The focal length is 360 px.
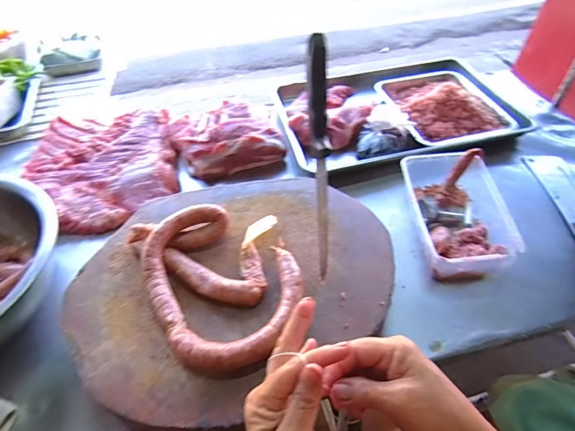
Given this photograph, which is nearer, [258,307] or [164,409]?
[164,409]

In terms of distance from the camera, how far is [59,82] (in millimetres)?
1088

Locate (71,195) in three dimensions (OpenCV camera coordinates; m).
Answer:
(-0.428, -0.041, 0.735)

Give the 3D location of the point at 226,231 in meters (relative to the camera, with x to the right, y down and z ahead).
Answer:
(-0.095, 0.025, 0.574)

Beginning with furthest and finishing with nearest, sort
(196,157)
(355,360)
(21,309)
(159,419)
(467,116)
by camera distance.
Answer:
(467,116), (196,157), (21,309), (159,419), (355,360)

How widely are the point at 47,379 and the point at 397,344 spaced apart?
1.654ft

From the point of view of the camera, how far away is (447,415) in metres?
0.27

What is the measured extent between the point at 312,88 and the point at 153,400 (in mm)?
398

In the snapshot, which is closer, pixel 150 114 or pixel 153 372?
pixel 153 372

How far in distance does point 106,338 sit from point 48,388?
5.64 inches

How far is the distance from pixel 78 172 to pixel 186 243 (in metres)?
0.38

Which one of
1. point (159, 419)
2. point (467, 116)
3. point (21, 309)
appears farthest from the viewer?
point (467, 116)

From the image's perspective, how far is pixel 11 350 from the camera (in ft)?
1.87

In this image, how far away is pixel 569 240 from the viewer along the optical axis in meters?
0.64

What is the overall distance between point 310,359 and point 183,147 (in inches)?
25.62

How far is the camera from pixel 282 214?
60.9 cm

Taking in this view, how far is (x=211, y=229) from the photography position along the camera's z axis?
0.56 meters

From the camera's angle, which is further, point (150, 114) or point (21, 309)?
point (150, 114)

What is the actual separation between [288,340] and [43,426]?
409mm

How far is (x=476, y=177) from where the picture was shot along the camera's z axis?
686mm

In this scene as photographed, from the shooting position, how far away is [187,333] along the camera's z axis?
17.58 inches

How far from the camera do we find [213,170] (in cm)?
80.3

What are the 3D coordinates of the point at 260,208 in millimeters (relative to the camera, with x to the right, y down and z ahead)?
(-44, -13, 626)
